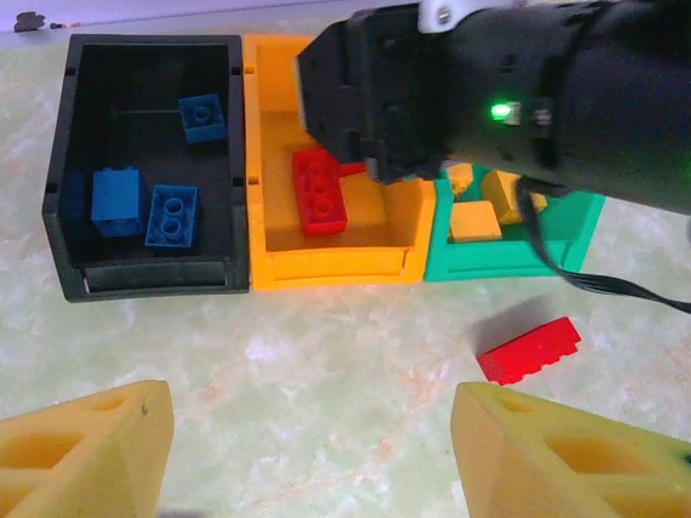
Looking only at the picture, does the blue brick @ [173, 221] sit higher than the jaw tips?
yes
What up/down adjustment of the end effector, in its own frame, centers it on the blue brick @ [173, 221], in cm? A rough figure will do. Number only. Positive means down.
+9
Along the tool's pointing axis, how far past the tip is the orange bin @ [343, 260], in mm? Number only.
203
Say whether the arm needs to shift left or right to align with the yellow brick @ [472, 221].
right
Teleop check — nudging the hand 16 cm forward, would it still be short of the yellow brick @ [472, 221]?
yes
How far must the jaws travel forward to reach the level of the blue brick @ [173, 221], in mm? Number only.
231
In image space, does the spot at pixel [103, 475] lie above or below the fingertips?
below
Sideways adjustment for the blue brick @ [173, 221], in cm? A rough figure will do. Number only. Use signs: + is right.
-10
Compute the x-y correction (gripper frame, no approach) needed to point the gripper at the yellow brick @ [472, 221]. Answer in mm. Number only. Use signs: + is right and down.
[+117, +96]
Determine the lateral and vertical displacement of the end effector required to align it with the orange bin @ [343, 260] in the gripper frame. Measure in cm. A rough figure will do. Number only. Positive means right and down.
[+2, +11]
